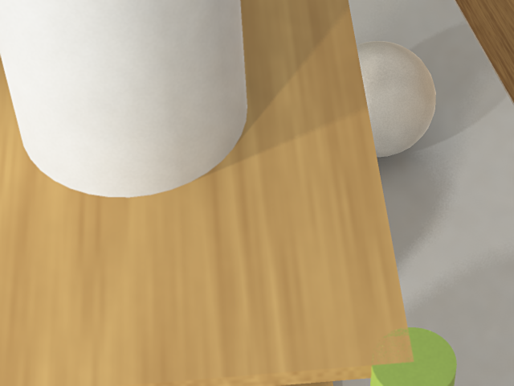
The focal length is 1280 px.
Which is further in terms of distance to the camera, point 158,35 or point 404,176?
point 404,176

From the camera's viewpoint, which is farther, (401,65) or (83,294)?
(401,65)

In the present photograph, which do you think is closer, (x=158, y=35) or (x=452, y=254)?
(x=158, y=35)

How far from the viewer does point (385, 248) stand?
1.116 ft

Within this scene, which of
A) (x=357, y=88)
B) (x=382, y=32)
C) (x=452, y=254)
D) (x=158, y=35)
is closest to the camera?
(x=158, y=35)

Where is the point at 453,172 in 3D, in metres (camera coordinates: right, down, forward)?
(0.114, -0.012, 0.743)

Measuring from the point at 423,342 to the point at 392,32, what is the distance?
530 mm

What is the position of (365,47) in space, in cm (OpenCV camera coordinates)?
(6.1, -8.2, 72.2)

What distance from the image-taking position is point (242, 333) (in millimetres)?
323

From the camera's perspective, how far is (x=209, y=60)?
0.335 m

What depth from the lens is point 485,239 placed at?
70.8 cm

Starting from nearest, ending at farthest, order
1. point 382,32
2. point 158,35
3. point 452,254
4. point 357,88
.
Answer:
point 158,35, point 357,88, point 452,254, point 382,32

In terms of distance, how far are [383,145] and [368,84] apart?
37 mm

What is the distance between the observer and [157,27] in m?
0.315

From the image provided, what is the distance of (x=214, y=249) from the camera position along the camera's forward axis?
0.342 m

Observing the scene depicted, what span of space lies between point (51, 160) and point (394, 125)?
1.249 ft

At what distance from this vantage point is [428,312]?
2.219 feet

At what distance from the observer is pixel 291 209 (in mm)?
351

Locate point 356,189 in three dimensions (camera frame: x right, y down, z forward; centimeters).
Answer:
(2.8, -0.1, 35.5)

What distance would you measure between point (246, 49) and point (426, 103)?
0.336 meters

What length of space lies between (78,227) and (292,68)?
0.281 feet

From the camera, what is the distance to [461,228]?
0.714 meters

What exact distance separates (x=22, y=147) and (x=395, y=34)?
490mm
